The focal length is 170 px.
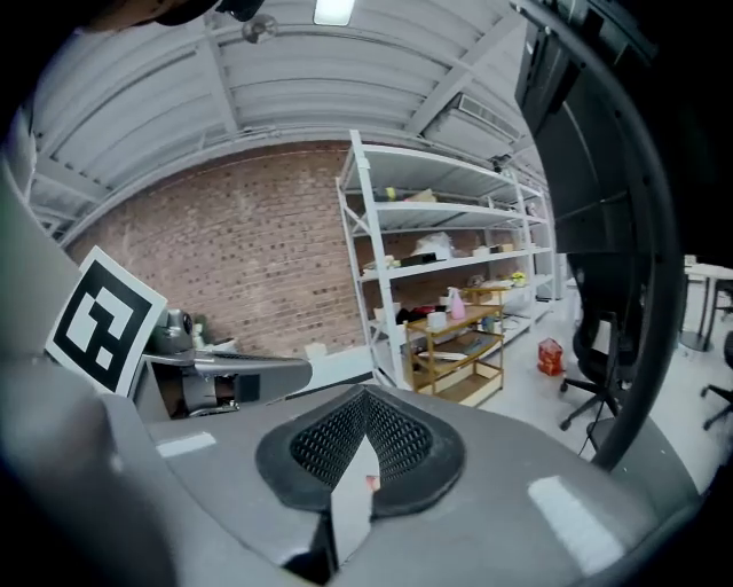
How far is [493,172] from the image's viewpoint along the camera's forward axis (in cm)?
130.5

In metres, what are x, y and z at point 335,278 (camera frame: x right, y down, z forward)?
(-0.280, -0.186, 1.554)

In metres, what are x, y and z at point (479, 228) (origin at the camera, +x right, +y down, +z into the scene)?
(1.544, -0.950, 2.029)

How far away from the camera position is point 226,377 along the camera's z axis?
3.87 inches

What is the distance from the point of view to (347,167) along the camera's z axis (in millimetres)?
1160

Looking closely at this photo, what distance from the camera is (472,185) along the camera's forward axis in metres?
1.589

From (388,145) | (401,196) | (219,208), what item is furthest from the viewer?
(388,145)

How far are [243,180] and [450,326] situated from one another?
2055 mm

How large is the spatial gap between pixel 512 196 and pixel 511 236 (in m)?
0.665

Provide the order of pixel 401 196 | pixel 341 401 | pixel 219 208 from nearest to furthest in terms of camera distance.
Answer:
pixel 341 401 < pixel 401 196 < pixel 219 208

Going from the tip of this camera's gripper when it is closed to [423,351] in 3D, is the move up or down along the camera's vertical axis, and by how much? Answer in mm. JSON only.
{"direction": "down", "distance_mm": 303}

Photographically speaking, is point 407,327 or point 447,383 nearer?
point 407,327

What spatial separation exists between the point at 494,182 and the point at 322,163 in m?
1.882

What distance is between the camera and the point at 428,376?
3.556 ft

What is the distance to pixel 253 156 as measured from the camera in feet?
4.024

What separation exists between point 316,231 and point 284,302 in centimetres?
69.1

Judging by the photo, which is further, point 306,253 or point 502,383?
point 306,253

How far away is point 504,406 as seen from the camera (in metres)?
0.895

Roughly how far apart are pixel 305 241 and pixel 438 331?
1.280 meters

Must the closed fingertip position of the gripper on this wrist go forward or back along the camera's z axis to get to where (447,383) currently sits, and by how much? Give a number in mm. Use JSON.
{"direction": "forward", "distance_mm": 1103}

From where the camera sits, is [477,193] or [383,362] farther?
[477,193]

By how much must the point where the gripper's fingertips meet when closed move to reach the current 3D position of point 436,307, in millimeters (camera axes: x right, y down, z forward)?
(597, 24, 1274)

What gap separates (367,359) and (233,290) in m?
1.394

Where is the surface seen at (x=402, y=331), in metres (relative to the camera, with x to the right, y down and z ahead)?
(0.240, 0.219, 1.111)

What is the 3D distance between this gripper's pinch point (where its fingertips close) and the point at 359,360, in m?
1.646

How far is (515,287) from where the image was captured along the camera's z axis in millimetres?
1642

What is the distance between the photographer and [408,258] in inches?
45.33
